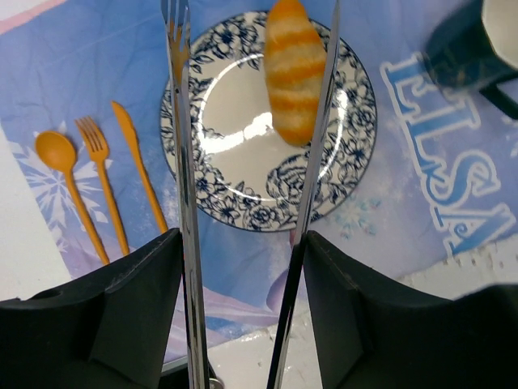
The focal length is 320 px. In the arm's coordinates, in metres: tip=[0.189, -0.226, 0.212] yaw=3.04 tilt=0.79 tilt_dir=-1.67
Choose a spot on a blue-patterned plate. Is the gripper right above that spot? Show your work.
Blue-patterned plate: pixel (251, 173)
Going straight down, the gripper lands at: (250, 198)
Offset right in the picture ≈ 0.000 m
Offset up in the picture ≈ 0.026 m
Picture right, in the arm's axes = (cos(yaw), sin(yaw)) = (cos(3.04), sin(3.04)) = (-0.995, 0.101)
Picture up, in the arm's axes = (-sin(yaw), cos(yaw)) = (-0.101, -0.995)
Move = offset right * picture right + offset up * picture up = 0.000 * (-0.995, 0.101) + 0.026 * (-0.101, -0.995) = (-0.003, -0.026) m
New position = tip + move = (0.189, -0.226) + (-0.003, -0.026) = (0.186, -0.252) m
Distance to move = sqrt((-0.003)^2 + (-0.026)^2) = 0.026 m
Lined up (within 0.02 m)? 0.026 >= 0.02, so no
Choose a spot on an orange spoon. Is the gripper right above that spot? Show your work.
Orange spoon: pixel (54, 149)
Going straight down, the gripper lands at: (250, 198)
Offset right in the picture ≈ -0.211 m
Offset up in the picture ≈ 0.051 m
Picture right, in the arm's axes = (cos(yaw), sin(yaw)) = (cos(3.04), sin(3.04)) = (-0.995, 0.101)
Picture up, in the arm's axes = (-sin(yaw), cos(yaw)) = (-0.101, -0.995)
Move = offset right * picture right + offset up * picture up = -0.211 * (-0.995, 0.101) + 0.051 * (-0.101, -0.995) = (0.205, -0.072) m
New position = tip + move = (0.189, -0.226) + (0.205, -0.072) = (0.394, -0.298) m
Distance to move = sqrt(0.205^2 + (-0.072)^2) = 0.217 m
Lined up (within 0.02 m)? 0.217 >= 0.02, so no
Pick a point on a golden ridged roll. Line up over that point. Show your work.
Golden ridged roll: pixel (294, 49)
Going straight down, the gripper lands at: (250, 198)
Offset right in the picture ≈ 0.038 m
Offset up in the picture ≈ 0.136 m
Picture right, in the arm's axes = (cos(yaw), sin(yaw)) = (cos(3.04), sin(3.04)) = (-0.995, 0.101)
Picture up, in the arm's axes = (-sin(yaw), cos(yaw)) = (-0.101, -0.995)
Move = offset right * picture right + offset up * picture up = 0.038 * (-0.995, 0.101) + 0.136 * (-0.101, -0.995) = (-0.052, -0.131) m
New position = tip + move = (0.189, -0.226) + (-0.052, -0.131) = (0.137, -0.357) m
Distance to move = sqrt((-0.052)^2 + (-0.131)^2) = 0.141 m
Already lined up (within 0.02 m)? 0.141 >= 0.02, so no
